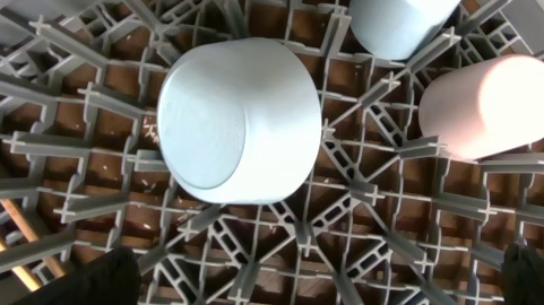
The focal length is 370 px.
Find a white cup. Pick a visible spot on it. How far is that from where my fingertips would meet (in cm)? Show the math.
Where the fingertips would meet: at (311, 277), depth ≈ 9.5 cm
White cup: at (239, 106), depth ≈ 20.6 cm
Ahead = object depth − fingertip depth = 20.6 − 9.5 = 11.1 cm
Right of the fingertips ≈ -4.1 cm
Down from the fingertips ≈ -5.5 cm
Straight-line distance = √(ahead² + right² + down²) = √(11.1² + (-4.1)² + (-5.5)²) = 13.0 cm
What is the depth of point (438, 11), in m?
0.247
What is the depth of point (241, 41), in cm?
23.8
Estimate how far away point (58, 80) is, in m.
0.309
